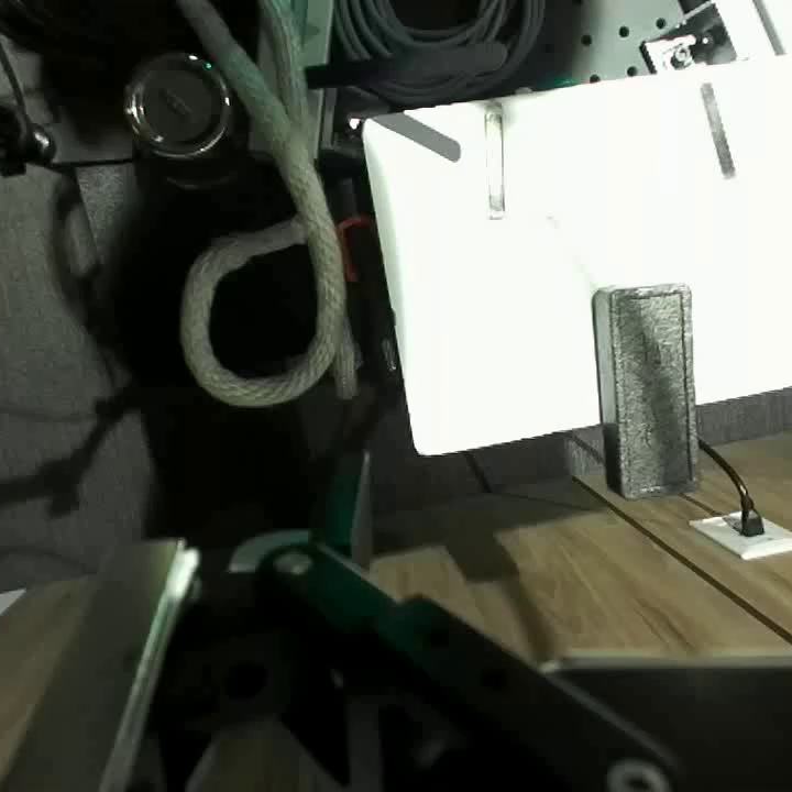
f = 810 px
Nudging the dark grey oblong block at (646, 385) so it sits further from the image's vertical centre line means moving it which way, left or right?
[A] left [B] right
B
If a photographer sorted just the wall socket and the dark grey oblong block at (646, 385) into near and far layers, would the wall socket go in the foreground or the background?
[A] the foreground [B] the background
B
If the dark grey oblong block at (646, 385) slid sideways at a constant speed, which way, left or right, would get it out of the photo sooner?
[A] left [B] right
B
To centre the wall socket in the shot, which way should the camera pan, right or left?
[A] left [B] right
B
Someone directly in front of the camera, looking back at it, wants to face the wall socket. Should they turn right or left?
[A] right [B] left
B
